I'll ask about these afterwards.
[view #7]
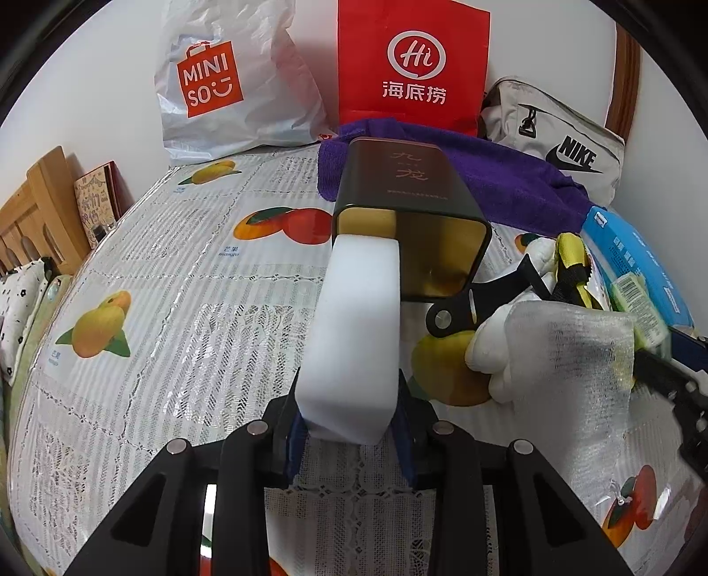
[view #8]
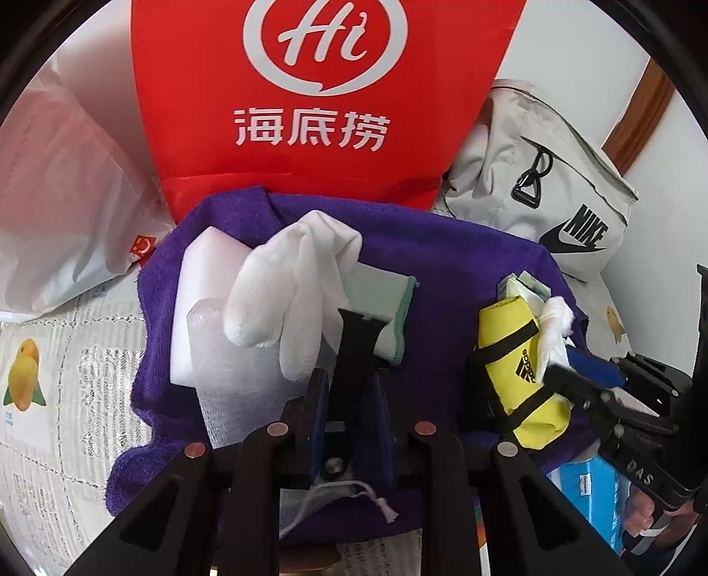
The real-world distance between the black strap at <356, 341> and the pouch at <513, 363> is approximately 110 mm.
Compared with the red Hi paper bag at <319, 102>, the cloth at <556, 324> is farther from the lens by 28 mm.
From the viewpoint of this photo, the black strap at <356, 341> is 135 mm away.
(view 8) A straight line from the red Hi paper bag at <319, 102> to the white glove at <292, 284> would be 112 mm long.
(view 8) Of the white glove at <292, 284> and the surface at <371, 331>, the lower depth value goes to the white glove at <292, 284>.
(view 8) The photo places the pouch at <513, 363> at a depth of 156 mm.
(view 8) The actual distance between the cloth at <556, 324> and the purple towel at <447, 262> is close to 108 mm.
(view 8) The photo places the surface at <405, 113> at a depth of 137 mm.
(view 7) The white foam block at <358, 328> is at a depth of 90 mm.
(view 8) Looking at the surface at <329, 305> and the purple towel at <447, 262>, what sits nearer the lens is the surface at <329, 305>.
